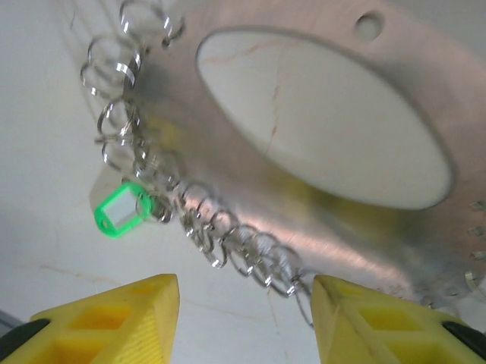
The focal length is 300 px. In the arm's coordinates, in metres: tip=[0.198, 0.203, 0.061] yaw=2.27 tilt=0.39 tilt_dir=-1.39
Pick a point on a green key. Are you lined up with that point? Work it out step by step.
Green key: at (120, 212)
Going straight down, the gripper lands at: (280, 227)
Offset right in the picture ≈ -0.092 m
Offset up in the picture ≈ -0.006 m (as if seen from straight overhead; perspective puts the point's pixel above the landing spot)
Picture right, in the arm's axes = (cos(yaw), sin(yaw)) = (cos(2.27), sin(2.27)) = (-0.644, 0.765)
Picture up, in the arm's axes = (-sin(yaw), cos(yaw)) = (-0.765, -0.644)
Move = offset right · picture right + offset up · picture up = -0.092 · (-0.644, 0.765) + (-0.006) · (-0.765, -0.644) = (0.064, -0.067) m
Target = tip + move = (0.198, 0.203) + (0.064, -0.067) = (0.262, 0.136) m
Distance to move = √(0.064² + (-0.067)²) = 0.093 m
Lined up (within 0.02 m)? 0.093 ≥ 0.02, so no
